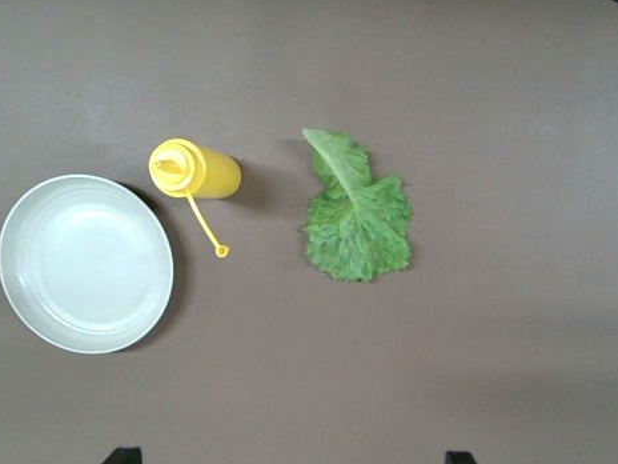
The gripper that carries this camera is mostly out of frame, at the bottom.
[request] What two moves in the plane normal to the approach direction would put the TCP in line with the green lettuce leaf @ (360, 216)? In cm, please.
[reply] 4.3 cm to the right and 7.7 cm up
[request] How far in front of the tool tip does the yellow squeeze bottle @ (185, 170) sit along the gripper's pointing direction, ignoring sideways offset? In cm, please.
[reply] 26.4 cm
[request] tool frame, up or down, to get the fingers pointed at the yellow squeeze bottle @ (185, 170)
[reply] up
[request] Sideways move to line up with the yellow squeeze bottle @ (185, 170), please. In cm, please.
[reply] 10.4 cm to the left
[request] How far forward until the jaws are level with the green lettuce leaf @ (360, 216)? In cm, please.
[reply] 38.3 cm
